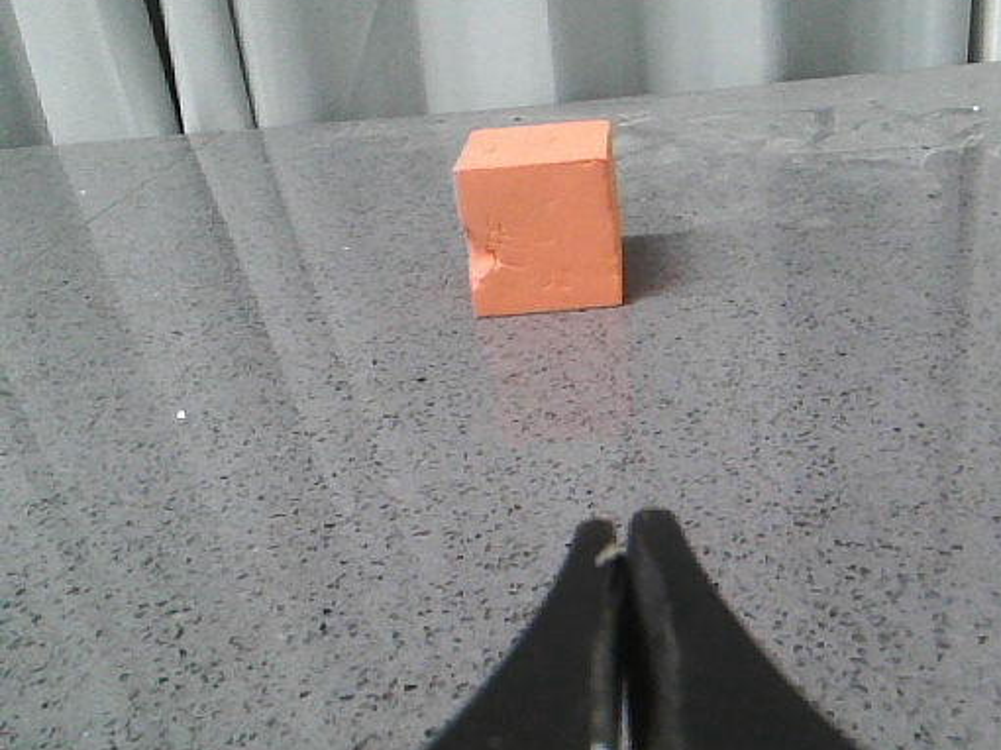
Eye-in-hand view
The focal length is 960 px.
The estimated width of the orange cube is 6.0 centimetres.
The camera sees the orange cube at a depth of 36.7 centimetres.
